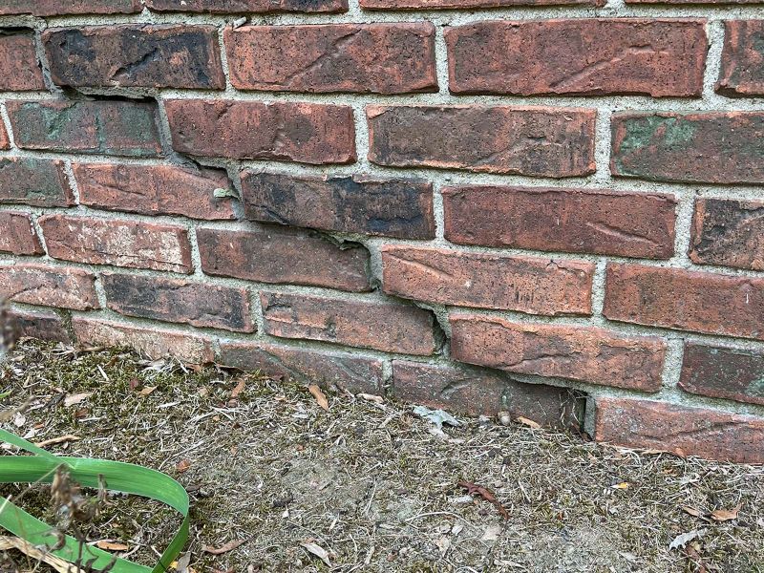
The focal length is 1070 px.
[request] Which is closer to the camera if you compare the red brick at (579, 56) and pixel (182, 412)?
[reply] Of the red brick at (579, 56) and pixel (182, 412), the one in front from the camera's view is the red brick at (579, 56).
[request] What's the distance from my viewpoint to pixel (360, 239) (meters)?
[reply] The distance from the camera to pixel (360, 239) is 0.927 m.
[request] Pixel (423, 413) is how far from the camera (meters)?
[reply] Pixel (423, 413) lies at roughly 0.963 m from the camera.
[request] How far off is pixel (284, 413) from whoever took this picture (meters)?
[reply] The depth of pixel (284, 413) is 0.970 m.
